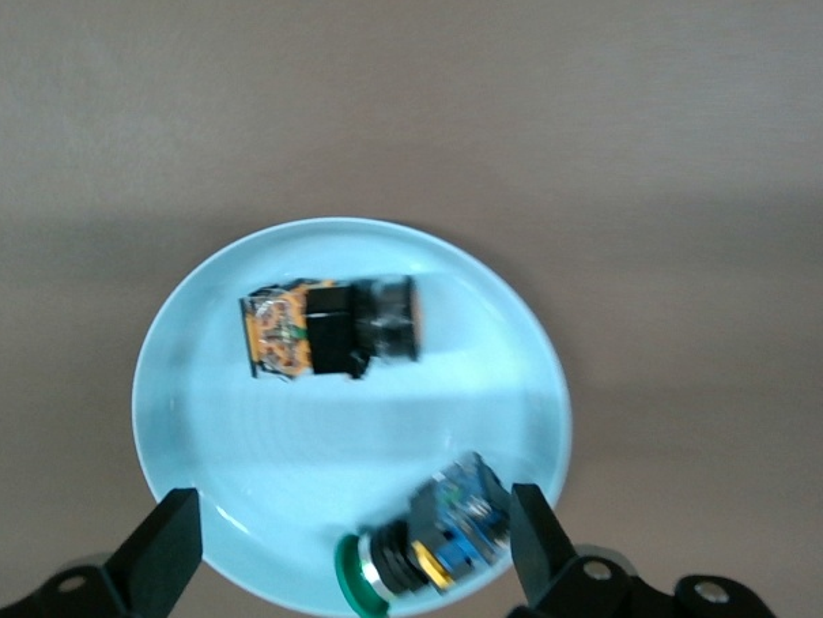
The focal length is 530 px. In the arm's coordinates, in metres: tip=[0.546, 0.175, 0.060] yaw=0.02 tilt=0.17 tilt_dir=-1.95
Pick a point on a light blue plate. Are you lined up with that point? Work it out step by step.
Light blue plate: at (301, 462)
Spot straight below the gripper: (379, 397)
Offset right in the picture ≈ -0.037 m
Offset up in the picture ≈ -0.033 m
Picture right, in the arm's axes = (cos(yaw), sin(yaw)) = (cos(0.02), sin(0.02)) = (1.000, 0.020)
Picture up, in the arm's axes = (-sin(yaw), cos(yaw)) = (-0.020, 1.000)
Move = offset right · picture right + offset up · picture up = -0.037 · (1.000, 0.020) + (-0.033) · (-0.020, 1.000) = (-0.036, -0.034) m
Target = tip + move = (0.546, 0.175) + (-0.036, -0.034) = (0.510, 0.141) m
Length of the move = √((-0.036)² + (-0.034)²) = 0.050 m
Lined up (within 0.02 m)? 0.050 ≥ 0.02, so no
